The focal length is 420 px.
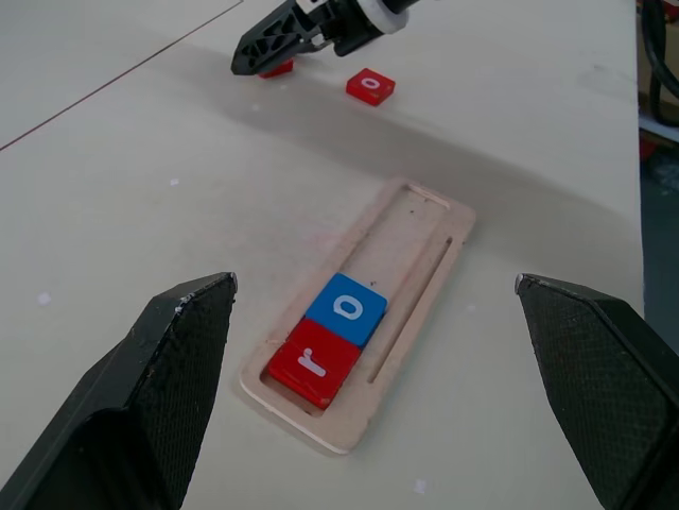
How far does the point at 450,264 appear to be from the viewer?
227 millimetres

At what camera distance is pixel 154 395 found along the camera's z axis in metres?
0.06

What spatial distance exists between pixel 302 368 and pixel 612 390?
0.13 m

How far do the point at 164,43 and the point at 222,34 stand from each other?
0.04m

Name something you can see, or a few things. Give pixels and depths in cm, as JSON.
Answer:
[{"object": "wooden tray", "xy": [416, 256], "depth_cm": 22.8}]

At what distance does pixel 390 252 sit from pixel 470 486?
0.378 ft

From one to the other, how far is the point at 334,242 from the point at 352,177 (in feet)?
0.17

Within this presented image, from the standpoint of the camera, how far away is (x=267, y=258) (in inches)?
8.47

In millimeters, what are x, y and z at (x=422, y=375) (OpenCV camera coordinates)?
(37, 54, 190)

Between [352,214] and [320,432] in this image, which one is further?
[352,214]

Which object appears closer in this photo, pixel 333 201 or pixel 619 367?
pixel 619 367

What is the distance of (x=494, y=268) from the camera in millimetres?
233

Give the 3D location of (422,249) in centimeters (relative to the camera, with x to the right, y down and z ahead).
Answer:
(4.5, -0.4, 23.2)

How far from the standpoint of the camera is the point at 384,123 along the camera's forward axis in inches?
11.71

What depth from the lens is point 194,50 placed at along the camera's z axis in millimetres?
315

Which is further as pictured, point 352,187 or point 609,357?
point 352,187

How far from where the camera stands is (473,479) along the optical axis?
167mm

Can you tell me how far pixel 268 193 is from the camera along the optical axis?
241 mm
